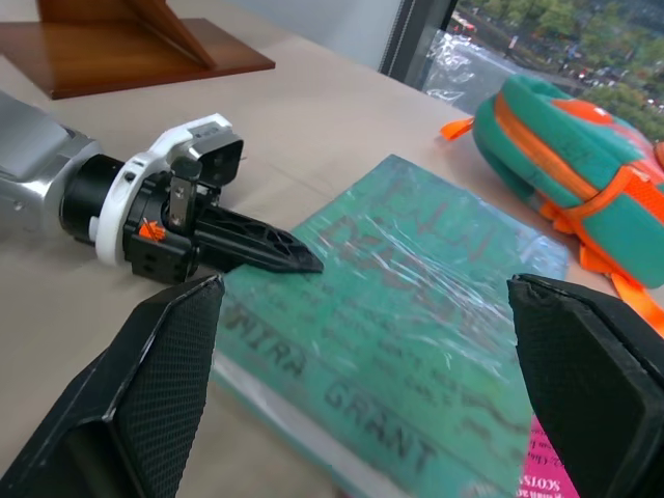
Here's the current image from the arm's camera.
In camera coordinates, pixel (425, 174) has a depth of 364 mm.
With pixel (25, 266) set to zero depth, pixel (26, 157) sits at -39 mm.
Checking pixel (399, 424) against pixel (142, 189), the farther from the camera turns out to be pixel (142, 189).
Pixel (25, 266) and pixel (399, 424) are 232 mm apart.
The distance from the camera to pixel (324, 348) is 194 mm.
